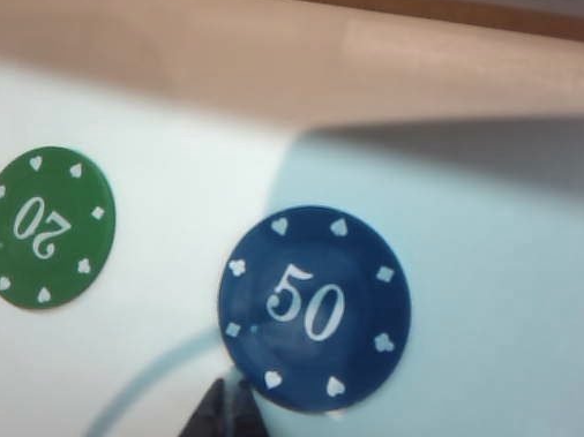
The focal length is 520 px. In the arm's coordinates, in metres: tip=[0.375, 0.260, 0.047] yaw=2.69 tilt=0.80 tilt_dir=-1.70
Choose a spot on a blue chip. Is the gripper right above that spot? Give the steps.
Blue chip: at (313, 304)
Spot straight below the gripper: (250, 373)
Offset right in the picture ≈ 0.012 m
Offset up in the picture ≈ 0.014 m
Picture right, in the arm's axes = (cos(yaw), sin(yaw)) = (cos(2.69), sin(2.69)) = (-0.900, 0.436)
Picture up, in the arm's axes = (-sin(yaw), cos(yaw)) = (-0.436, -0.900)
Move = offset right × picture right + offset up × picture up = 0.012 × (-0.900, 0.436) + 0.014 × (-0.436, -0.900) = (-0.017, -0.007) m
Target = tip + move = (0.375, 0.260) + (-0.017, -0.007) = (0.358, 0.253) m
Length of the move = √((-0.017)² + (-0.007)²) = 0.018 m
Lined up (within 0.02 m)? 0.018 < 0.02, so yes
